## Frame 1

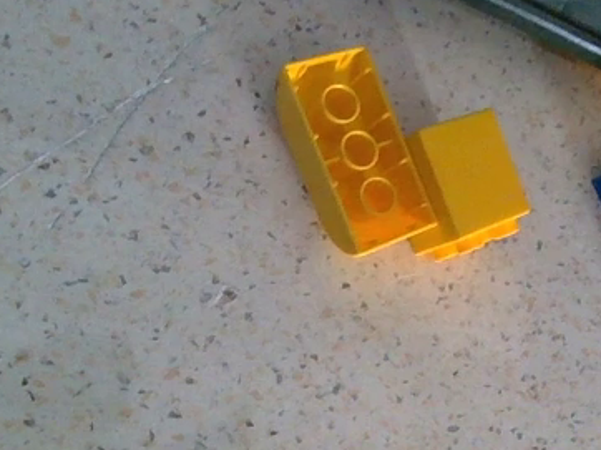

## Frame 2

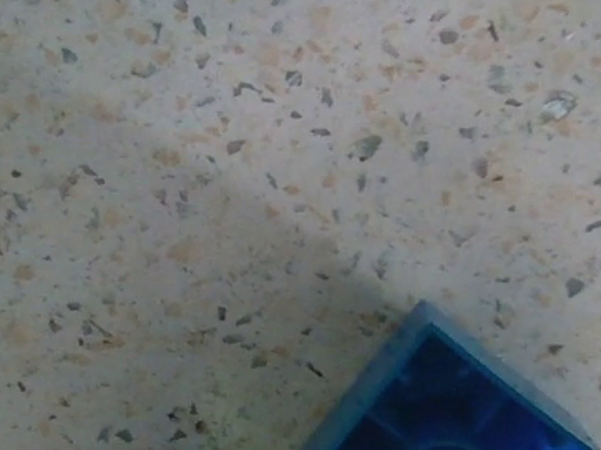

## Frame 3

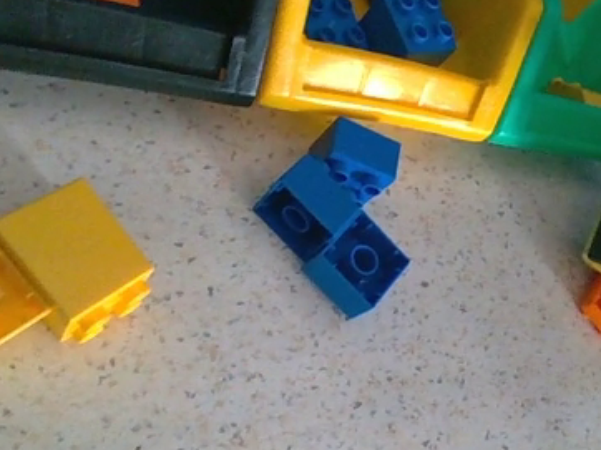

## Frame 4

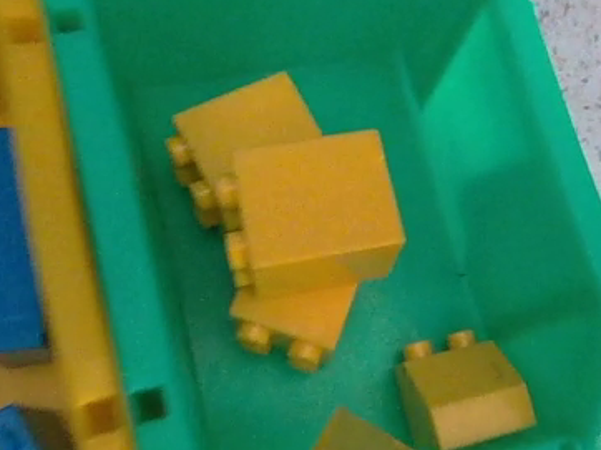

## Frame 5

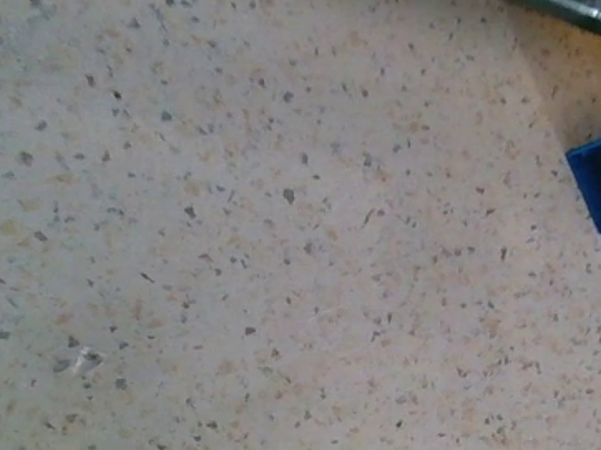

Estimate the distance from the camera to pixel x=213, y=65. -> 0.189 m
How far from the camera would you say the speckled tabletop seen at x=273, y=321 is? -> 0.181 m
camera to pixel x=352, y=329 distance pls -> 0.187 m
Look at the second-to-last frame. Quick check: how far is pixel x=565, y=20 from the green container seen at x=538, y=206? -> 0.135 m
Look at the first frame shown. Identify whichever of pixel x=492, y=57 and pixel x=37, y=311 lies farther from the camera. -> pixel x=492, y=57
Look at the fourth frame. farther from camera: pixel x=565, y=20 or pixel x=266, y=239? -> pixel x=565, y=20
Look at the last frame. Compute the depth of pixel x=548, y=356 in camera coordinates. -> 0.204 m
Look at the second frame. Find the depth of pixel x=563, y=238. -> 0.098 m
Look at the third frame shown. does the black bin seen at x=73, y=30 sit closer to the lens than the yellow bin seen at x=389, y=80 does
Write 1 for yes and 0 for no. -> 1
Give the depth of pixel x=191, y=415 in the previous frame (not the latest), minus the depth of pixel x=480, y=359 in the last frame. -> -0.050 m
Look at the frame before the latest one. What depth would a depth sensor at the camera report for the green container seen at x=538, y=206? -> 0.170 m
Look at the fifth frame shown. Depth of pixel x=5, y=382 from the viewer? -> 0.162 m
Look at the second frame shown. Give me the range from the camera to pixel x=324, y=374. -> 0.105 m
